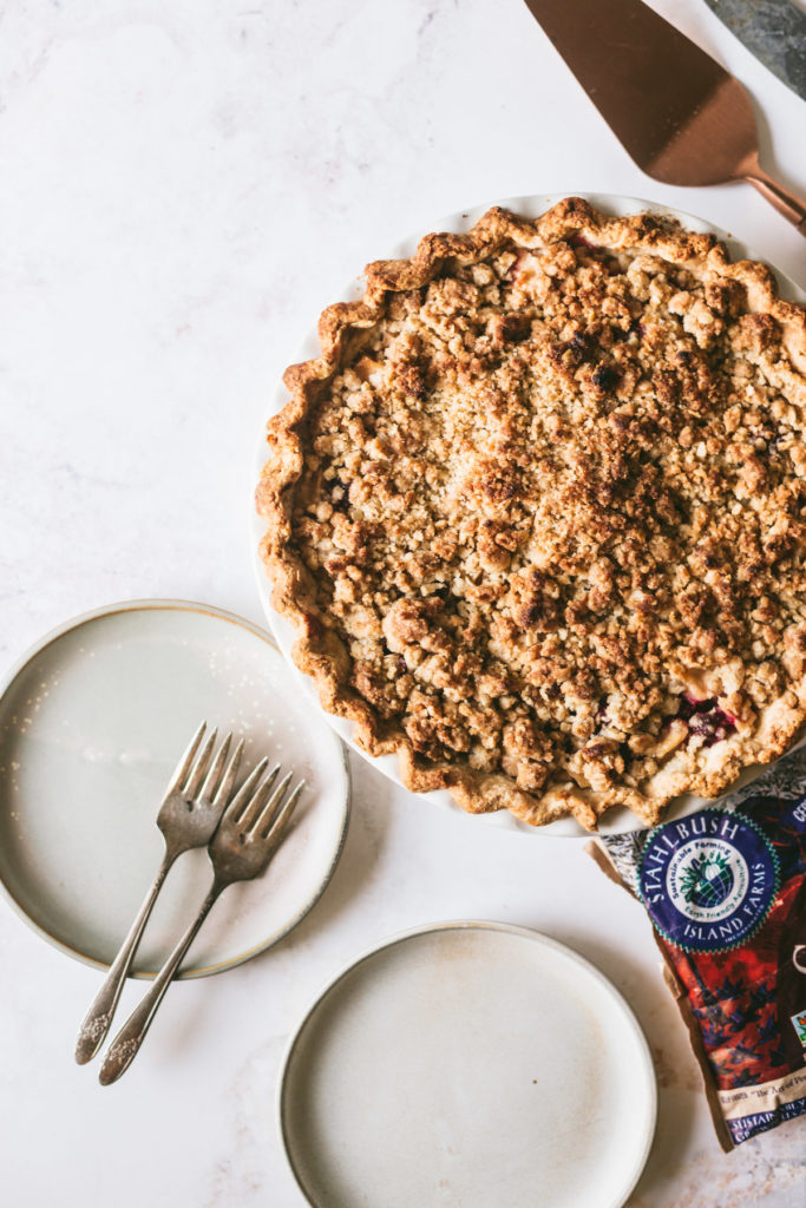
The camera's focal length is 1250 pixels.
- camera-to-fork handle at [116, 973] distance: 57.9 centimetres
- the silver fork at [181, 835] distance from viewpoint: 58.5 centimetres
- the silver fork at [181, 835] / the fork tine at [229, 775] distance: 3.6 centimetres
- depth at the fork tine at [229, 775]: 58.3 centimetres
